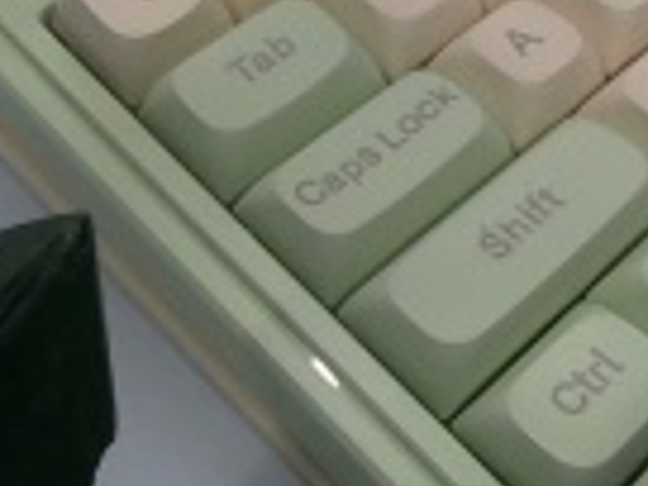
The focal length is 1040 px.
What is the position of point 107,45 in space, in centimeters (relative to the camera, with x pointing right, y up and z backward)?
(-2.7, 2.5, -13.4)

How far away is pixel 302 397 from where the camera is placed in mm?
119

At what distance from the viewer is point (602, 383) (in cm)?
11.1

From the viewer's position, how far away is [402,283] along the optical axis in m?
0.12

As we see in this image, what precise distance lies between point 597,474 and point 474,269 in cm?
2.6

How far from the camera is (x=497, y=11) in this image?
13.9 cm

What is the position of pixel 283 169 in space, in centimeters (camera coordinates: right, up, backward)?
(-0.4, 0.9, -12.6)

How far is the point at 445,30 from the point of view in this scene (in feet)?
0.46

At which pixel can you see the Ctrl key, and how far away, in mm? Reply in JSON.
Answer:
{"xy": [583, 397], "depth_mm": 111}

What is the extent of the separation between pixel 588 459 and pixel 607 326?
1.6 centimetres

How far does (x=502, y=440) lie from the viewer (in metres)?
0.11

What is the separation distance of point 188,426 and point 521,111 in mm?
60

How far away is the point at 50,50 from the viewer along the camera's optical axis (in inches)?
5.46

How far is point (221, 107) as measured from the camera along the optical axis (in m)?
0.13
